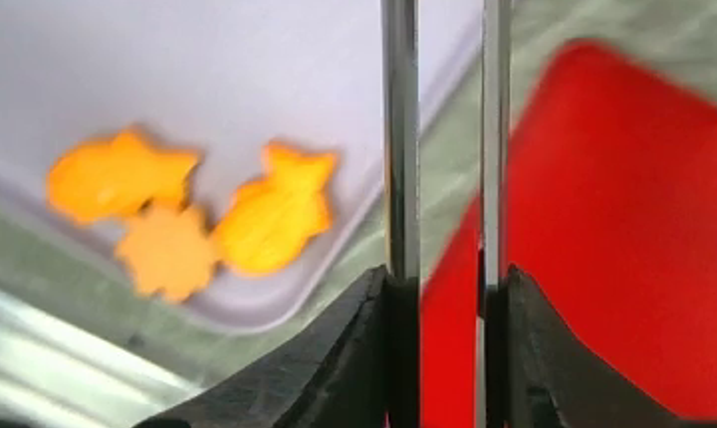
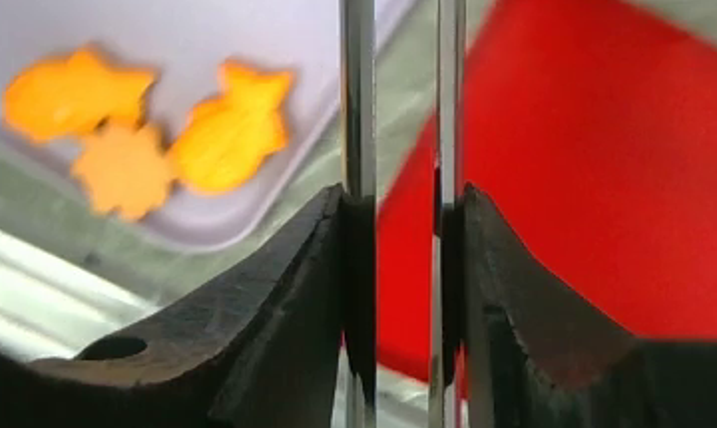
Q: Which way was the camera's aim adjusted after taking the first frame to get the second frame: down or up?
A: down
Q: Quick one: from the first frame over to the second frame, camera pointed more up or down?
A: down
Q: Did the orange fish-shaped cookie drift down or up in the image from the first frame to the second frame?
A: up
